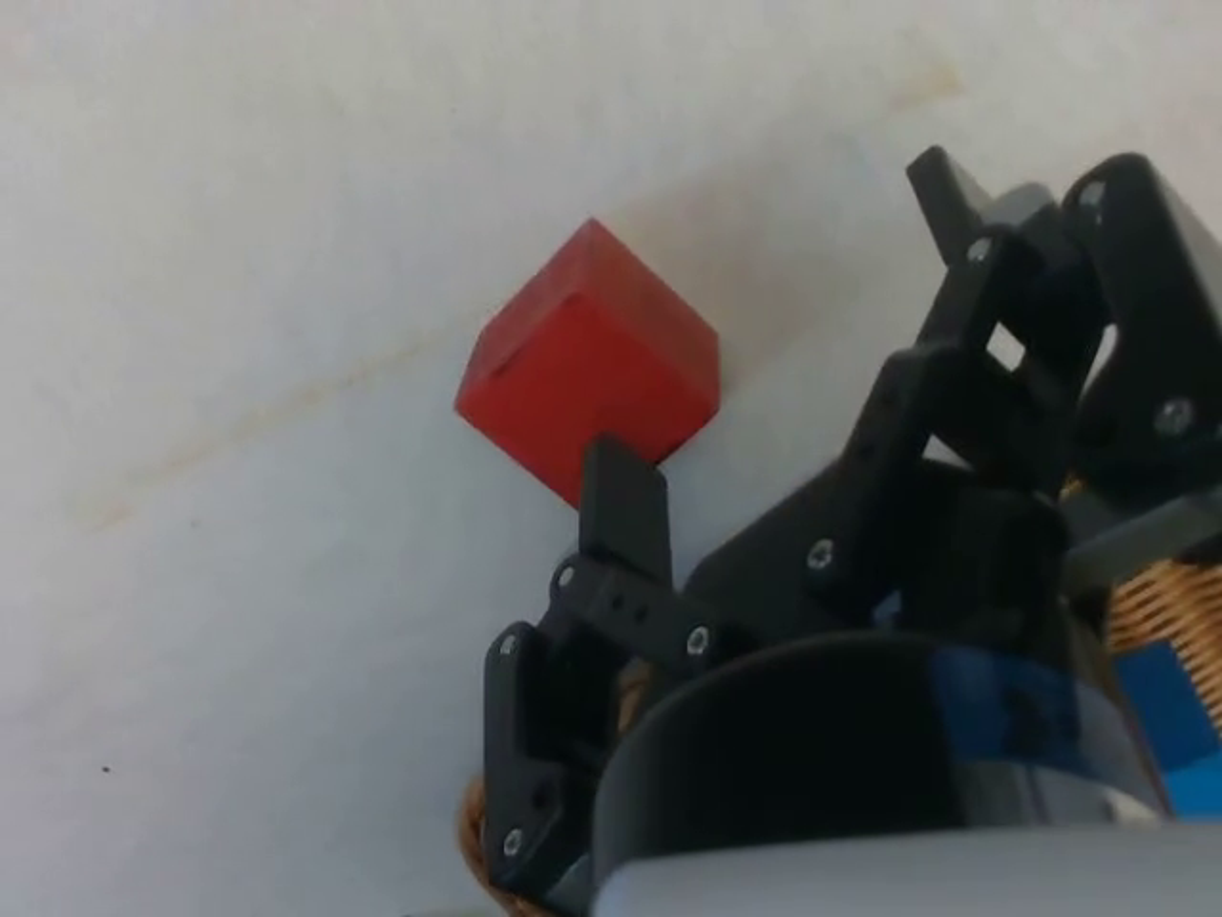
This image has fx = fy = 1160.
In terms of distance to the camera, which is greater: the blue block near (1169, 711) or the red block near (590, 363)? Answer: It's the blue block.
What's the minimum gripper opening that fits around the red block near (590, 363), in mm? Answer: I'd say 65 millimetres.
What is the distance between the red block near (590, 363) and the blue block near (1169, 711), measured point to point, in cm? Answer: Looks like 19.7 centimetres.
